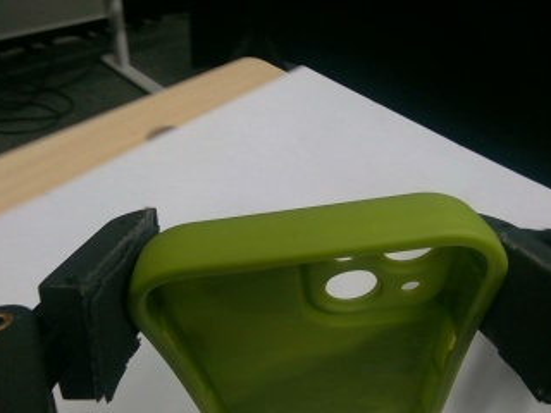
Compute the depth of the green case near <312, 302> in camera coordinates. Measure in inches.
3.5 inches.
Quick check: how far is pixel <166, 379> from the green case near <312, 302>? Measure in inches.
7.4 inches or so.
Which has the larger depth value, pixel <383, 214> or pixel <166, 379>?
I'd go with pixel <166, 379>.
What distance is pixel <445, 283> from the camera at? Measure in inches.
Somewhere near 3.5 inches.
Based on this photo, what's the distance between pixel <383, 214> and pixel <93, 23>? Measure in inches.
Around 88.9 inches.
